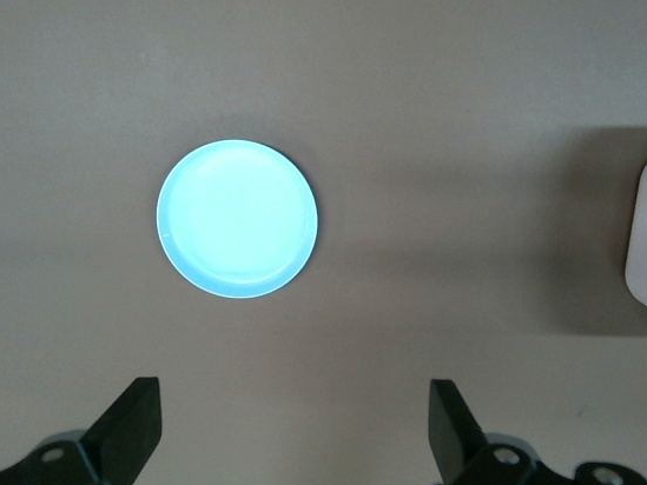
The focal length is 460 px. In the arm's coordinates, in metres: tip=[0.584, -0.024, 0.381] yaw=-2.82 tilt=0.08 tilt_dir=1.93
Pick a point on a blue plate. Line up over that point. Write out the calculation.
Blue plate: at (237, 219)
Where the gripper would land: (313, 231)
Offset right in the picture ≈ -0.089 m
Offset up in the picture ≈ 0.014 m
Picture right, in the arm's axes = (cos(yaw), sin(yaw)) = (cos(-2.82), sin(-2.82)) = (-0.949, -0.316)
Picture up, in the arm's axes = (-sin(yaw), cos(yaw)) = (0.316, -0.949)
Move = offset right * picture right + offset up * picture up = -0.089 * (-0.949, -0.316) + 0.014 * (0.316, -0.949) = (0.089, 0.015) m
Target = tip + move = (0.584, -0.024) + (0.089, 0.015) = (0.673, -0.009) m
Distance to move = sqrt(0.089^2 + 0.015^2) = 0.090 m
Already lined up (within 0.02 m)? 0.090 >= 0.02, so no
